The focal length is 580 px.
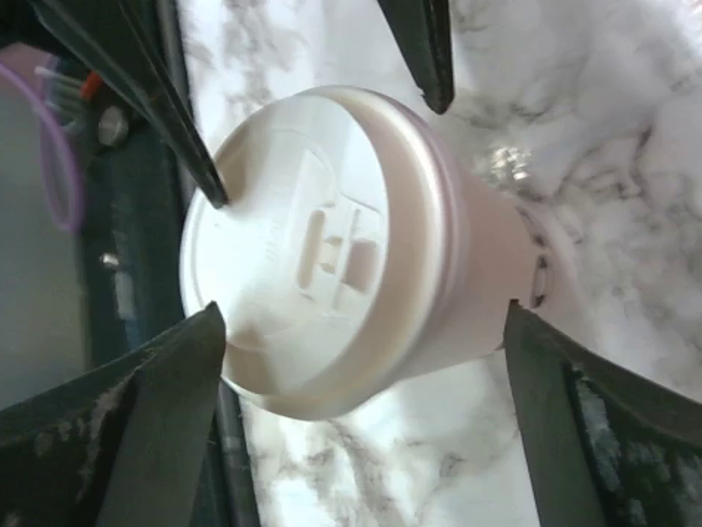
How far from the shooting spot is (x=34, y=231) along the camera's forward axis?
528 mm

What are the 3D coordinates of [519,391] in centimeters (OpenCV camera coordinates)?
(3.9, 3.0, 13.3)

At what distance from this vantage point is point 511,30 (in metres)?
0.247

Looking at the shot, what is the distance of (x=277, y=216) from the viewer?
152 mm

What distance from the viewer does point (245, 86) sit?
1.184ft

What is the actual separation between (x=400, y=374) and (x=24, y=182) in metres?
0.530

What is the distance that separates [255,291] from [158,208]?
281 millimetres

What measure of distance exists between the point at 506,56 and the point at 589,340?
0.412 feet

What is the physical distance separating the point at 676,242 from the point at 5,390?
55.4cm

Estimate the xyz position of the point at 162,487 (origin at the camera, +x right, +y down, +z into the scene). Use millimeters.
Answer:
(-36, 43, 113)

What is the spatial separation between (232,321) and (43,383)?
1.327ft

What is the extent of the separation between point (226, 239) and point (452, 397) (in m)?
0.133

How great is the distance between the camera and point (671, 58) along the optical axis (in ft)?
0.667

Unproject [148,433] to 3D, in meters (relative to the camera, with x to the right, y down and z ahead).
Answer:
(-0.036, 0.030, 0.106)

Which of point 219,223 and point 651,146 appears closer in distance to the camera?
point 219,223

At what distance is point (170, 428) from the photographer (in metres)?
0.116

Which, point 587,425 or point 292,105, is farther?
point 292,105

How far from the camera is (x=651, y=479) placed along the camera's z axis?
0.220 feet

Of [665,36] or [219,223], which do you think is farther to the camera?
[665,36]

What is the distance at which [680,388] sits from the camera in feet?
0.633

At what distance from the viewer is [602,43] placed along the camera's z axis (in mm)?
220

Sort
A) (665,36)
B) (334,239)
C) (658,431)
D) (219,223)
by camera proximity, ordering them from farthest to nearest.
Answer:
1. (665,36)
2. (219,223)
3. (334,239)
4. (658,431)

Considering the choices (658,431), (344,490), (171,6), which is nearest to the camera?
(658,431)
